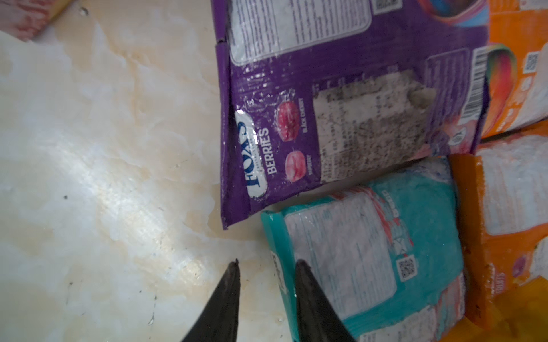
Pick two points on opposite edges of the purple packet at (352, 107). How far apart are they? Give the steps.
True size ≈ 13.8 cm
Endpoints: (221, 114), (483, 102)
Size in the image = √((483 − 221)² + (114 − 102)²) = 262 px
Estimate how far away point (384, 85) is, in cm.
8.8
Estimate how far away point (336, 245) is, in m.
0.108
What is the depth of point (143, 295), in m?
0.108
